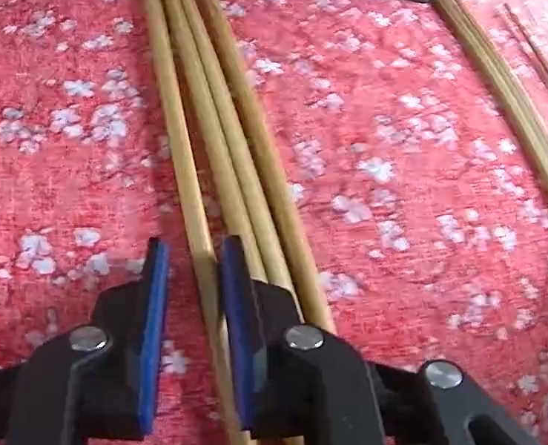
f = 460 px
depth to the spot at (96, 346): 7.4 cm
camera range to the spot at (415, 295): 15.2 cm
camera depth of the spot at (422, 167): 18.1 cm
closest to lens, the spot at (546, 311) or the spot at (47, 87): The spot at (47, 87)
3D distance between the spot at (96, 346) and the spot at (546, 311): 17.8 cm
